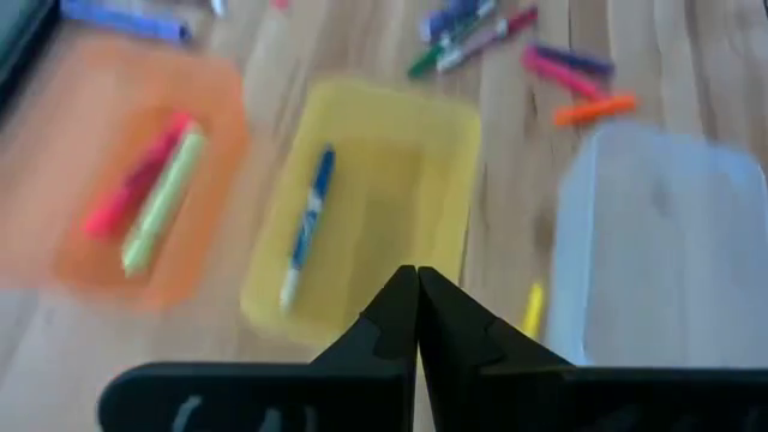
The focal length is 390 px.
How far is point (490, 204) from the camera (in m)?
0.329
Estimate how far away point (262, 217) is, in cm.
31.1
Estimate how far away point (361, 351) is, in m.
0.061
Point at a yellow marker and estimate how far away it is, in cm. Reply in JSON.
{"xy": [532, 319], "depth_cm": 29.2}
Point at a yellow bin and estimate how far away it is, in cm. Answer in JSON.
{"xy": [403, 136], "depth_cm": 33.6}
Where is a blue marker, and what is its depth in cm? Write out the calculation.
Pixel: (316, 198)
Opposite edges: (282, 309), (332, 146)
Apparent span = sqrt((332 - 282)^2 + (309 - 146)^2) = 170 px
Real span: about 13.9 cm
Depth = focal length * real span / apparent span = 390 * 13.9 / 170 = 31.9 cm
